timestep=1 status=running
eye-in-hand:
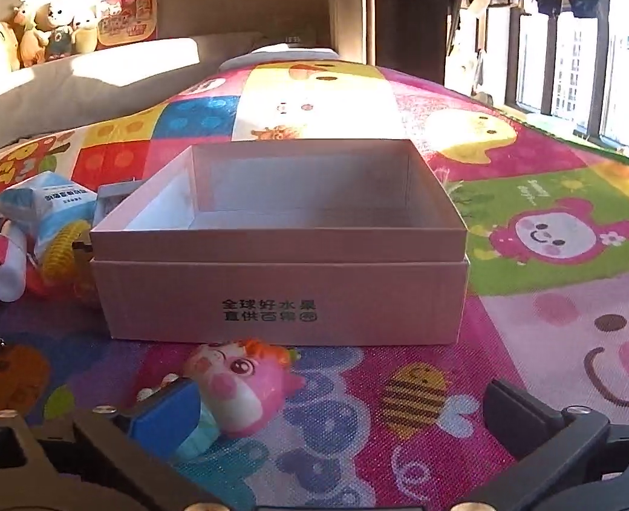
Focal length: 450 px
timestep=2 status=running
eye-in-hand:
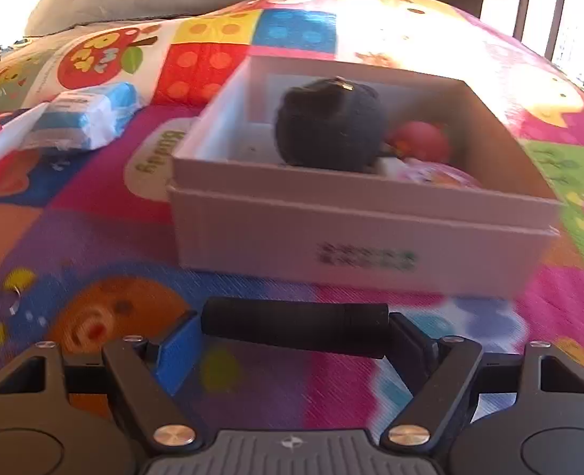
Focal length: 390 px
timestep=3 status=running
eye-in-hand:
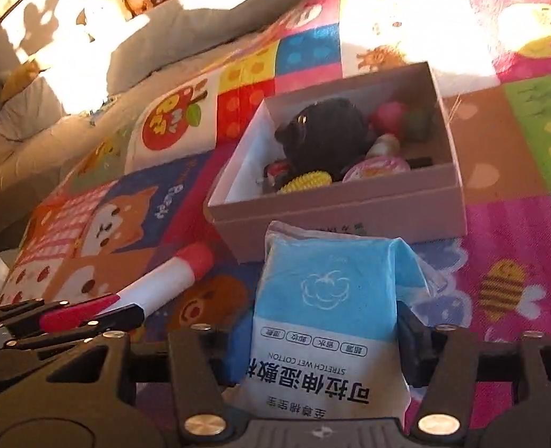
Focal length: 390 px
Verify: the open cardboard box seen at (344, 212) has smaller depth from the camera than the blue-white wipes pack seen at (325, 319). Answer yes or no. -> no
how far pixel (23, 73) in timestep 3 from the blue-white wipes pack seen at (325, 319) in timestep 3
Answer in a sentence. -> Going straight from pixel (23, 73) in timestep 3 to the blue-white wipes pack seen at (325, 319) in timestep 3 covers 245.6 centimetres.
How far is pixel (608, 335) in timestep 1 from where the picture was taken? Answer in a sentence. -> The distance from the camera to pixel (608, 335) in timestep 1 is 22.1 centimetres.
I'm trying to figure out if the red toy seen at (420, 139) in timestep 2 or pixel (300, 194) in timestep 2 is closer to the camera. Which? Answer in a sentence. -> Of pixel (300, 194) in timestep 2 and the red toy seen at (420, 139) in timestep 2, the one nearer the lens is pixel (300, 194) in timestep 2.
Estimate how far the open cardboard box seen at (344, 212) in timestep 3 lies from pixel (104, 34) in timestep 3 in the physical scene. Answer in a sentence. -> As the crow flies, pixel (104, 34) in timestep 3 to the open cardboard box seen at (344, 212) in timestep 3 is 191.1 centimetres.
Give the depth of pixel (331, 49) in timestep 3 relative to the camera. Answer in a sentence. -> The distance between the lens and pixel (331, 49) in timestep 3 is 52.4 centimetres.
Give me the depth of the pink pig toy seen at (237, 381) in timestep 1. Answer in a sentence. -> Measured from the camera, the pink pig toy seen at (237, 381) in timestep 1 is 17.0 centimetres away.
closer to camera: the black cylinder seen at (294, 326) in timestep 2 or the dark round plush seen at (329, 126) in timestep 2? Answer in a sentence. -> Looking at the black cylinder seen at (294, 326) in timestep 2 and the dark round plush seen at (329, 126) in timestep 2, what sits nearer the lens is the black cylinder.
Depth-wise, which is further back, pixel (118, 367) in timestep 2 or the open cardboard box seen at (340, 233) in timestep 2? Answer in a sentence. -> Between pixel (118, 367) in timestep 2 and the open cardboard box seen at (340, 233) in timestep 2, the one lying at greater depth is the open cardboard box seen at (340, 233) in timestep 2.
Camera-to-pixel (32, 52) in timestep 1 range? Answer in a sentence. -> The camera is separated from pixel (32, 52) in timestep 1 by 143.9 centimetres.
